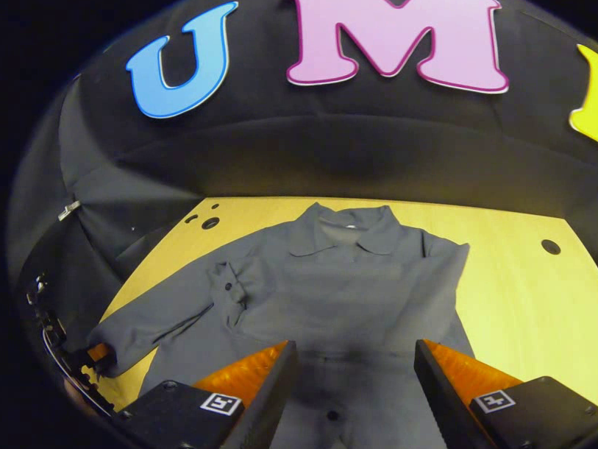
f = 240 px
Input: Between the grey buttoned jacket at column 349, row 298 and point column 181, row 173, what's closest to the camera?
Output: grey buttoned jacket at column 349, row 298
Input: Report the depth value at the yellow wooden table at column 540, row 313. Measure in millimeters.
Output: 197
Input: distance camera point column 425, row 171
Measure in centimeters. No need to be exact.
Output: 43
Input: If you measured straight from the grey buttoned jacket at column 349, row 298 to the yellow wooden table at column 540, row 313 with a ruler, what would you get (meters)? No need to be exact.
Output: 0.33
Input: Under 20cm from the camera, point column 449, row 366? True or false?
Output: True
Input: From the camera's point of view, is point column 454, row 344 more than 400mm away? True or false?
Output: False
